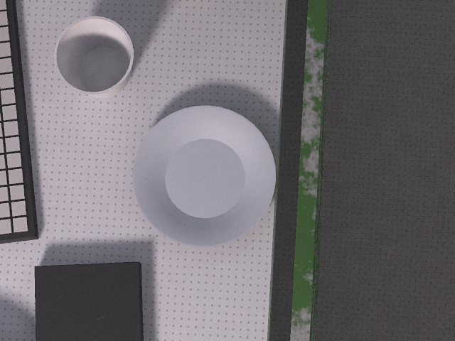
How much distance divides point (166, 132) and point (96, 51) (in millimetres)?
132

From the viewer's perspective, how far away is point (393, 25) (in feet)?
8.329

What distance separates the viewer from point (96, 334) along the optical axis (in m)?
1.773

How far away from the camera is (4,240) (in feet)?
5.925

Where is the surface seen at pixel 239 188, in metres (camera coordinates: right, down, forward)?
(0.014, 0.021, 1.809)

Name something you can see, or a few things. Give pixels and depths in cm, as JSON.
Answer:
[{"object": "cup", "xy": [94, 57], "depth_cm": 184.4}]

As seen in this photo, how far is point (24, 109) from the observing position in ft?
6.006

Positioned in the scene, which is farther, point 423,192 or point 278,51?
point 423,192

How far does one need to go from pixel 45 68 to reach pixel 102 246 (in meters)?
0.223

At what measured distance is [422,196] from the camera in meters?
2.492

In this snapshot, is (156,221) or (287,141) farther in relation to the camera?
(287,141)

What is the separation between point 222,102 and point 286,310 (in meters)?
0.719

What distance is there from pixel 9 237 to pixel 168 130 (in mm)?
222

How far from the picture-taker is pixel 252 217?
1.789 metres

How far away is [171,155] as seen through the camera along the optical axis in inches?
71.64

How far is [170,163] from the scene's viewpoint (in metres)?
1.818

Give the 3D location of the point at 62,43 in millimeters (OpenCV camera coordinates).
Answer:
(-188, -144, 1777)
